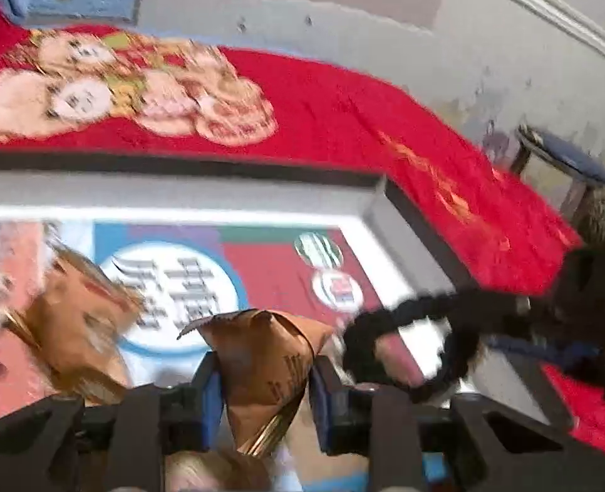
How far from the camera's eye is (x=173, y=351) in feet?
0.66

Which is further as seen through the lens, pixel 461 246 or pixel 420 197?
pixel 420 197

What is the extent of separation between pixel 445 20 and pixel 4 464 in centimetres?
127.2

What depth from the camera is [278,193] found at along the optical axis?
30.8cm

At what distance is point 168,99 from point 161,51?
148mm

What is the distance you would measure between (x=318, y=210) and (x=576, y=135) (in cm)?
172.4

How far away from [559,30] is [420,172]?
1.25 m

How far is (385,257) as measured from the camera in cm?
31.2

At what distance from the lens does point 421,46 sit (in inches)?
43.46

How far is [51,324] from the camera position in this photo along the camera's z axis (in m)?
0.16

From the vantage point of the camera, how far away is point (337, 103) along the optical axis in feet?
1.82

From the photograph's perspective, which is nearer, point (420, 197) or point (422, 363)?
point (422, 363)

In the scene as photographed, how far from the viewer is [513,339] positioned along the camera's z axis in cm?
15.3

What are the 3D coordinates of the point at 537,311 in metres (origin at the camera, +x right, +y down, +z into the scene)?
(0.077, 0.021, 0.138)

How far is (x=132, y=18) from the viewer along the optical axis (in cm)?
80.4

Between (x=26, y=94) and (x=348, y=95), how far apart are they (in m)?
0.40

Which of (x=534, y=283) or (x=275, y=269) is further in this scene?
(x=534, y=283)

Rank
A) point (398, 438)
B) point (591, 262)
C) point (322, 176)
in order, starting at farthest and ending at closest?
point (322, 176)
point (591, 262)
point (398, 438)

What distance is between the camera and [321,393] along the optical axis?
0.11 metres

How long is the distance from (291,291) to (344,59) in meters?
0.93

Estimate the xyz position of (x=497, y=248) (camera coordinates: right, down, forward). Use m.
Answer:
(0.169, 0.002, 0.379)

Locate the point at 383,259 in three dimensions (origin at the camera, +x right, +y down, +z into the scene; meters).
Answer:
(0.054, 0.009, 0.308)

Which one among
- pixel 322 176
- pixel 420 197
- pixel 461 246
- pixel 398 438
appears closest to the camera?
pixel 398 438
